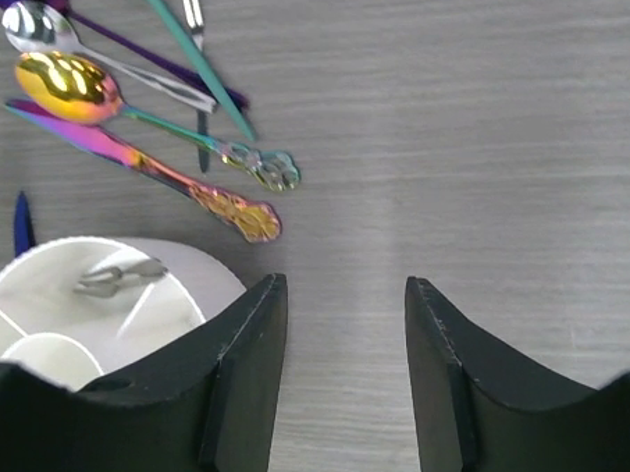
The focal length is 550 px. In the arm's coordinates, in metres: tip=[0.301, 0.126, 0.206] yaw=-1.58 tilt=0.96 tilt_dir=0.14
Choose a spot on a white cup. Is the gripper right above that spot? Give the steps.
White cup: at (54, 357)
Going straight down, the gripper lands at: (413, 275)
Error right in the image ≈ -0.158 m
Error up in the image ≈ -0.037 m
Image right, in the arm's axes = (cos(yaw), sin(yaw)) = (cos(-1.58), sin(-1.58)) = (-0.009, -1.000)
Image up, in the arm's axes = (-sin(yaw), cos(yaw)) = (1.000, -0.009)
Move = error right * image right + error up * image up = -0.158 * (-0.009, -1.000) + (-0.037) * (1.000, -0.009) = (-0.036, 0.158) m
New position = tip + move = (0.301, 0.126) + (-0.036, 0.158) = (0.265, 0.284) m
Length of the move = sqrt((-0.036)^2 + 0.158^2) = 0.162 m
Lined up (within 0.02 m)? 0.162 >= 0.02, so no
